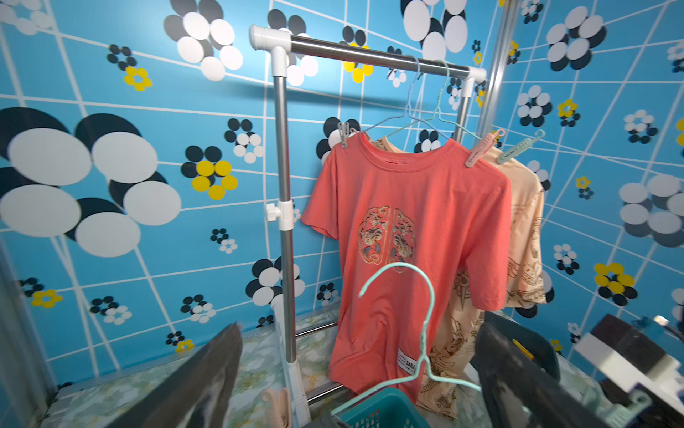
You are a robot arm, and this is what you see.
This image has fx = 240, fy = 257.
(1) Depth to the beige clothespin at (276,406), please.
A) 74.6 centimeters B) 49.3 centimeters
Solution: B) 49.3 centimeters
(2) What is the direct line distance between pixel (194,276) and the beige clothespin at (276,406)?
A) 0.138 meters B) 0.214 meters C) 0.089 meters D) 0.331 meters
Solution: D) 0.331 meters
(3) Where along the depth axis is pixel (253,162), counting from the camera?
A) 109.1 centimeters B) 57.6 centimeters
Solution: B) 57.6 centimeters
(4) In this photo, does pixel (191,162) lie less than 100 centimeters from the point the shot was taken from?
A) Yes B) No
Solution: A) Yes
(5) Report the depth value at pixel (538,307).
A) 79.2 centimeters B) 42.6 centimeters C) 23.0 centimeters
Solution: A) 79.2 centimeters
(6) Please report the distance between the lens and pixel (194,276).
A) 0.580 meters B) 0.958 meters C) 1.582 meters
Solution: A) 0.580 meters
